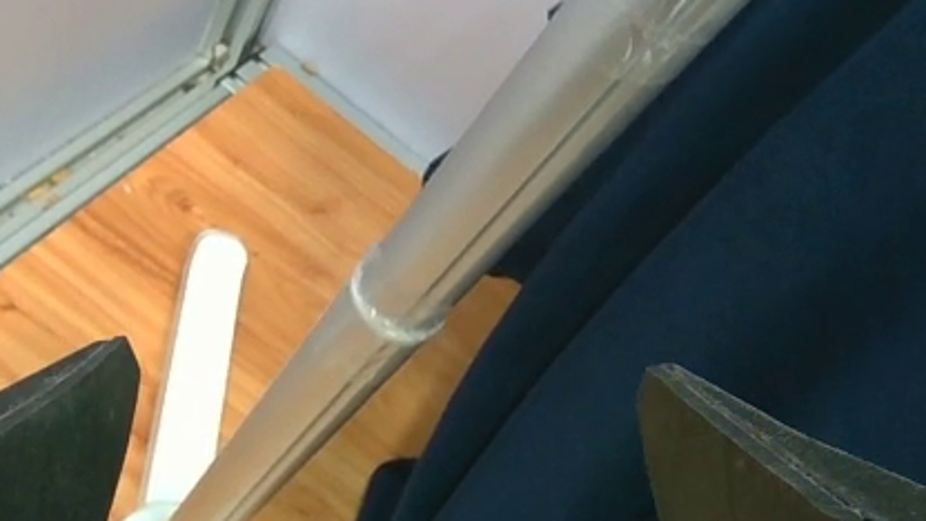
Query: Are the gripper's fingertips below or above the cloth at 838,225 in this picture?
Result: Below
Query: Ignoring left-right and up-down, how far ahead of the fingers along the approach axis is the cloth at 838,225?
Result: 0.068 m
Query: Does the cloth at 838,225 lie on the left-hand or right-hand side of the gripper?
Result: Right
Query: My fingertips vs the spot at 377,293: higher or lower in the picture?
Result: Lower
